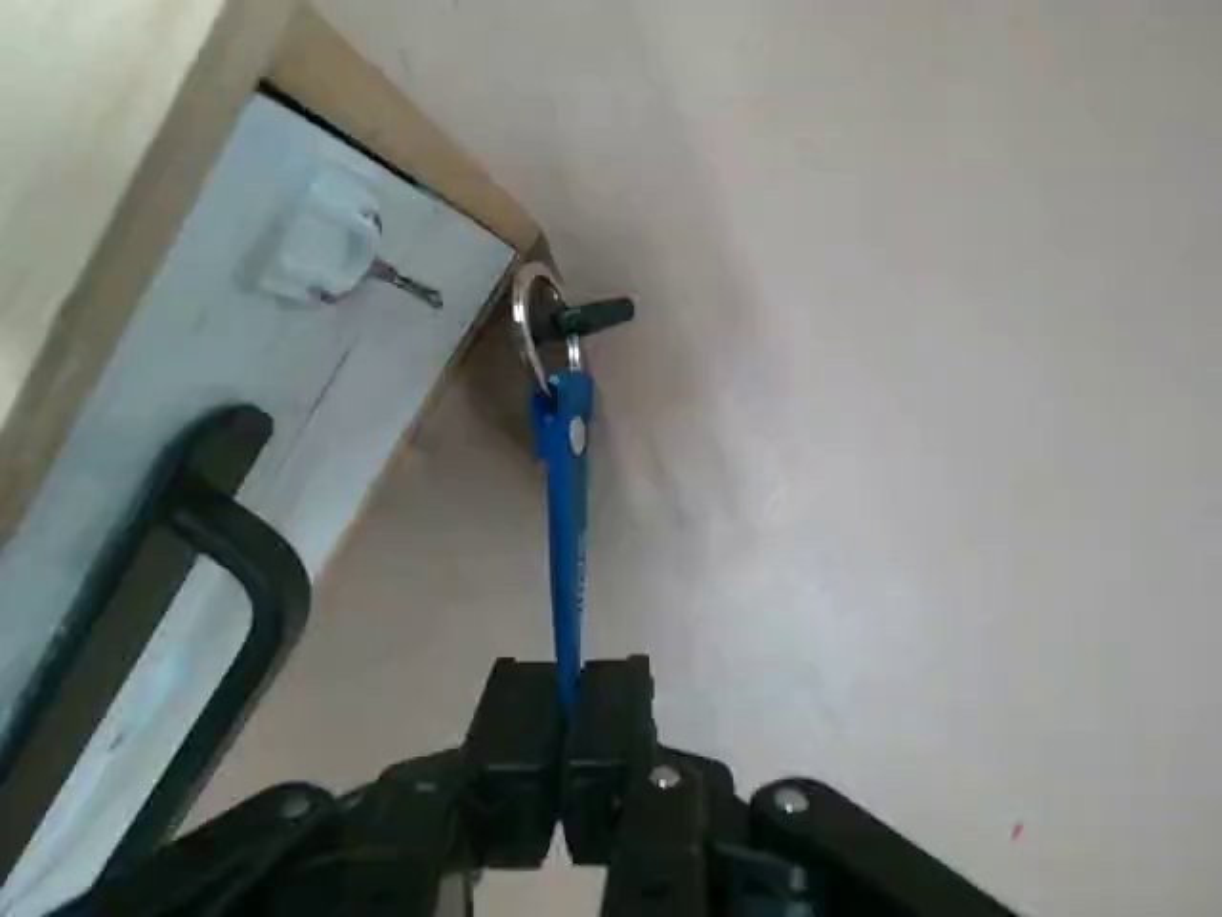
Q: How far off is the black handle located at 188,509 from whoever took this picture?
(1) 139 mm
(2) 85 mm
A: 1
